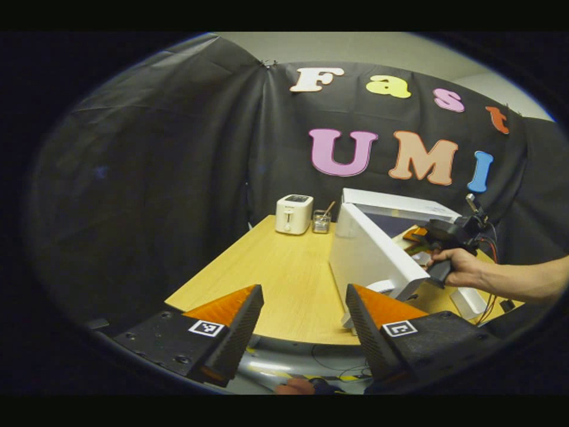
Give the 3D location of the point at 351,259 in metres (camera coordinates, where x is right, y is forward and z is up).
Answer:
(0.145, 0.383, -0.114)

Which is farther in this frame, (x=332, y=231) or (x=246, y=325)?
(x=332, y=231)

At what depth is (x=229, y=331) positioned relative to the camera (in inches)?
3.05

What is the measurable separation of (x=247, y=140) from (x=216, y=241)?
59.5cm

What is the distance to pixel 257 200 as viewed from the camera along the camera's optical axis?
1001 mm

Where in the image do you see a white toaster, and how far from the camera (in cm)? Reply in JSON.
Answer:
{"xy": [293, 213], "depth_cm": 76.5}

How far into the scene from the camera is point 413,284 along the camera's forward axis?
176 millimetres

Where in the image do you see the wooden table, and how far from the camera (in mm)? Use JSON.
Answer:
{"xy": [271, 273], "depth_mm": 553}

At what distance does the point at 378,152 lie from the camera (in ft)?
2.496

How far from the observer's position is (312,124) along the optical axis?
31.53 inches

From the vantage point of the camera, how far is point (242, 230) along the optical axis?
1.037 meters

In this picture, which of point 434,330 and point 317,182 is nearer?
point 434,330

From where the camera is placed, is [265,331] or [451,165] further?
[451,165]

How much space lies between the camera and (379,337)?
0.067m

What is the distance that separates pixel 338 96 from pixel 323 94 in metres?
0.074

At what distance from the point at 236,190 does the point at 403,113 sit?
0.943m

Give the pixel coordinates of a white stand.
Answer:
[467,302]

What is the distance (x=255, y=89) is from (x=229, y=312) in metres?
1.072

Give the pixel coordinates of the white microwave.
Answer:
(401,204)

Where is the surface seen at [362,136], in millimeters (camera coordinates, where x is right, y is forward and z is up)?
(349, 756, 412)

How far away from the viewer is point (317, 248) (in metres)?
0.723
